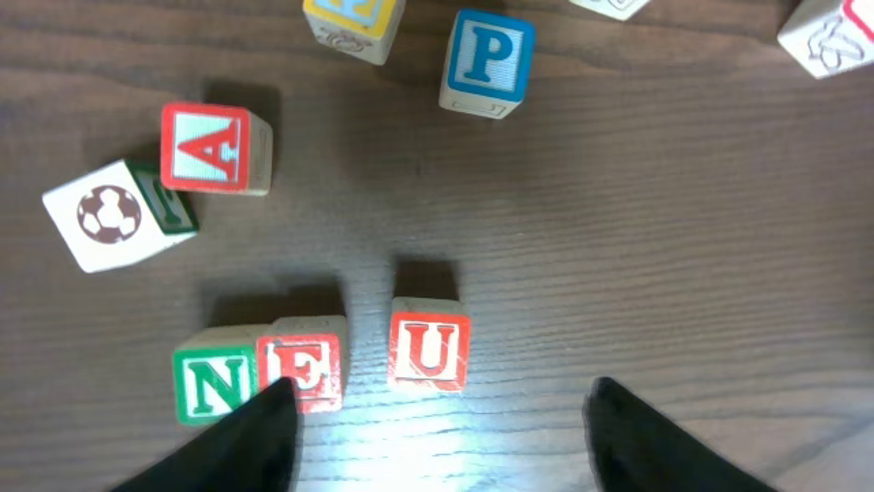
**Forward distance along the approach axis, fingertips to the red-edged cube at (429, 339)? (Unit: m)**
About 0.07 m.

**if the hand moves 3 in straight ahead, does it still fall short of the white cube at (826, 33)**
Yes.

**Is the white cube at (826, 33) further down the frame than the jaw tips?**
No.

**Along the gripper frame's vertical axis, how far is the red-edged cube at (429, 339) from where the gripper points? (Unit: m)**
The gripper should go 0.03 m down.

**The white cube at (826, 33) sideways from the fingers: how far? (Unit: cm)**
It's 16 cm right.

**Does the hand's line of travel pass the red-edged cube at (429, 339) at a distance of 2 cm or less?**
No.

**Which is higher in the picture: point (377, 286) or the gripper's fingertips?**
In the picture, point (377, 286) appears higher than the gripper's fingertips.

